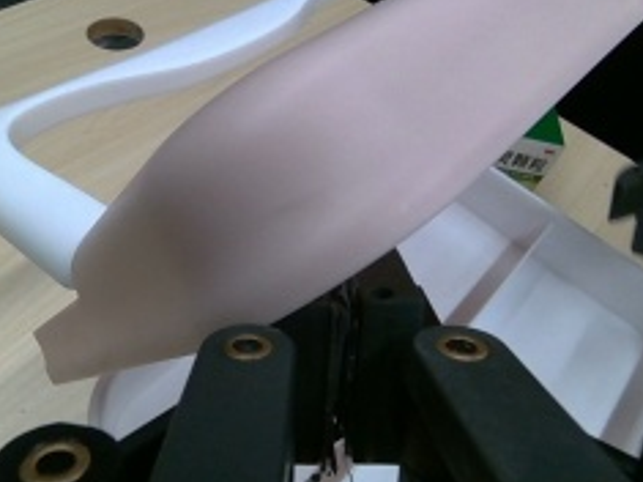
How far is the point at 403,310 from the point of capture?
8.3 centimetres

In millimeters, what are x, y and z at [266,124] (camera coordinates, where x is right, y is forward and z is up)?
(-7, 74, 15)

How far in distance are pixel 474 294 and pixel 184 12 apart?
409 millimetres

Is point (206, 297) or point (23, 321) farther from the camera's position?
point (23, 321)

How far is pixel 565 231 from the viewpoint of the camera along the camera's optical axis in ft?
0.936

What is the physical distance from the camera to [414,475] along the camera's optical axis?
7.8cm

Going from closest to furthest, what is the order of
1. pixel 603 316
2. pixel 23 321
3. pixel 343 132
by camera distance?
pixel 343 132, pixel 603 316, pixel 23 321

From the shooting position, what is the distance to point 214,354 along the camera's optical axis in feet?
0.235

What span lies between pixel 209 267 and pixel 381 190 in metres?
0.026

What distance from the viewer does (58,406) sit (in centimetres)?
30.4

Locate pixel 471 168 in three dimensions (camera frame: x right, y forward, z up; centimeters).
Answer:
(2.1, 8.5, 1.0)

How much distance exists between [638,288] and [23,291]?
32.3 centimetres

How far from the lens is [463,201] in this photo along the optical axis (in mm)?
309

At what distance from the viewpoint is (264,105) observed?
0.074m

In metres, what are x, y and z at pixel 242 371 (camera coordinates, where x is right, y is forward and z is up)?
(-0.009, 0.069, -0.015)

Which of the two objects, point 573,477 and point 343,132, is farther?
point 343,132

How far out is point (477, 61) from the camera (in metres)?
0.084

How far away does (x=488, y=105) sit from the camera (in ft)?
0.278

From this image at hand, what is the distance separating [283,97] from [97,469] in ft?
0.155

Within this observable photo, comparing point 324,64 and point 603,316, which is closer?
point 324,64

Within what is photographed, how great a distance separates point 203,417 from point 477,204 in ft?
0.861

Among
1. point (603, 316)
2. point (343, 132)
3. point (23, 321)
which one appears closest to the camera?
point (343, 132)
